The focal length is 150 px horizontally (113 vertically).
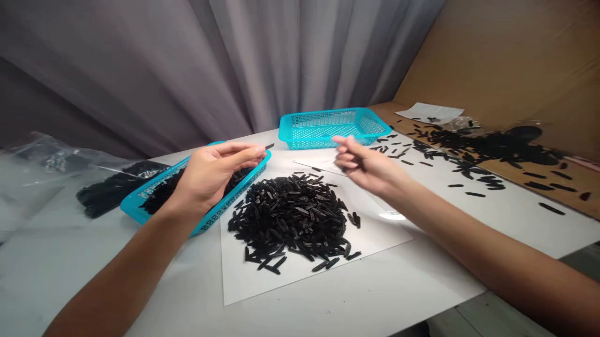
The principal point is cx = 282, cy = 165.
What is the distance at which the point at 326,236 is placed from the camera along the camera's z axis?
226 mm

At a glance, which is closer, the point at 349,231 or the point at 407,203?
the point at 407,203

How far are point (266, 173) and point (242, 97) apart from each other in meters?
0.302

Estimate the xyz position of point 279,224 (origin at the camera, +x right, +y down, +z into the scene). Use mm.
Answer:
(-5, 126, 235)

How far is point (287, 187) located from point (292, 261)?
15.8 centimetres

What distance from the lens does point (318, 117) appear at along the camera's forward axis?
19.87 inches

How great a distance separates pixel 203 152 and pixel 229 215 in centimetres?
19.2

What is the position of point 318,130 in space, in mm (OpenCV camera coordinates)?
(123, -156, 494)

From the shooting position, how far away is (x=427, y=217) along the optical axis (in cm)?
17.8

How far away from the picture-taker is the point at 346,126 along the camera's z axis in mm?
494

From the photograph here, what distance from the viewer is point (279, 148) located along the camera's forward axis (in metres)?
0.446

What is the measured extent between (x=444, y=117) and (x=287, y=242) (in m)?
0.619

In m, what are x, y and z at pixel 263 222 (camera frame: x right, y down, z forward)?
(-0.033, 0.131, 0.255)

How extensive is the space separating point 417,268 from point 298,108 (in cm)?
56.1

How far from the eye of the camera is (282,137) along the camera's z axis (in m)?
0.407

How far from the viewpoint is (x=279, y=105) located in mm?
494

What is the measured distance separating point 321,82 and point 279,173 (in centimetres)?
38.6

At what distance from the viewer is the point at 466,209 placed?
244mm

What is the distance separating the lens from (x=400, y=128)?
0.439 meters
